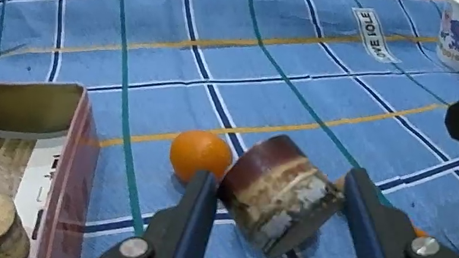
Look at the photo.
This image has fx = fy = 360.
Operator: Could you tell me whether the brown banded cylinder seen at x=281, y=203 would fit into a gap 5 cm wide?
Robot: Yes
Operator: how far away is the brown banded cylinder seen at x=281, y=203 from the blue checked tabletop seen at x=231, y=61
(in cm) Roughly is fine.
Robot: Roughly 28 cm
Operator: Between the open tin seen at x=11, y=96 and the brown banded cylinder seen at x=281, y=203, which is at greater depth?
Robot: The open tin
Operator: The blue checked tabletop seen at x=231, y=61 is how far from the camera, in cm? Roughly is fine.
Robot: Roughly 38 cm
